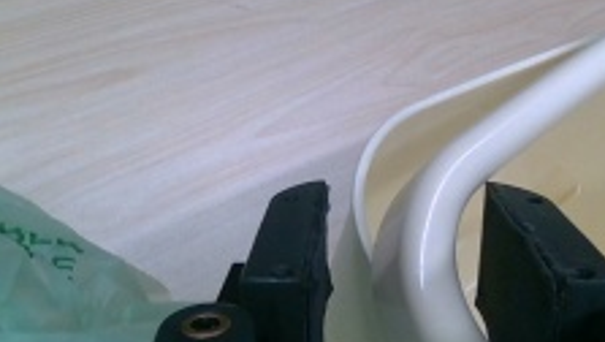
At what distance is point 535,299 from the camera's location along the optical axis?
0.07 meters

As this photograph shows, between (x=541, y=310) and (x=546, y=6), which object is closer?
(x=541, y=310)

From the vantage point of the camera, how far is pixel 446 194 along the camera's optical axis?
8.4 centimetres

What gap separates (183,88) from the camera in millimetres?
287

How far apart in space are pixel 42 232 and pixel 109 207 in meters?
0.10

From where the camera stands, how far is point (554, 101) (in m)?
0.10

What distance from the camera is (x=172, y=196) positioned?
261 millimetres

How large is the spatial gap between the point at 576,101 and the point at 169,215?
0.19m

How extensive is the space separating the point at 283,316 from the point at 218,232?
0.18 m

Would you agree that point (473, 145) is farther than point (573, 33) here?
No

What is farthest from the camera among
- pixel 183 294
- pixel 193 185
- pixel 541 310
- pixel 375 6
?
pixel 375 6

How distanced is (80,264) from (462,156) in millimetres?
105

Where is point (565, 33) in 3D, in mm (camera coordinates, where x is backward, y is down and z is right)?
(-336, -80, 155)

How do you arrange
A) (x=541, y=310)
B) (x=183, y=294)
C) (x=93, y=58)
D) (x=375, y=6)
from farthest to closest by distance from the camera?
(x=375, y=6) > (x=93, y=58) > (x=183, y=294) > (x=541, y=310)

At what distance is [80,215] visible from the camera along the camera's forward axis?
253 millimetres

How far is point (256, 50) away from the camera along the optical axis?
0.993ft

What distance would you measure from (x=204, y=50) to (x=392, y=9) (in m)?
0.11

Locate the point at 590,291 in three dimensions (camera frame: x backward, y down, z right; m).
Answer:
(-0.067, 0.015, 0.035)

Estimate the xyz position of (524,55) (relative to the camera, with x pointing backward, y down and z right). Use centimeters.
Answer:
(-32.4, -6.5, 12.5)

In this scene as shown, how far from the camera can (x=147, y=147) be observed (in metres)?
0.27

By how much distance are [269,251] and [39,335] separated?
0.07 meters

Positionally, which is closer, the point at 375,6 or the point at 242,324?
the point at 242,324

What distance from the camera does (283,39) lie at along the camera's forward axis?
30.8cm
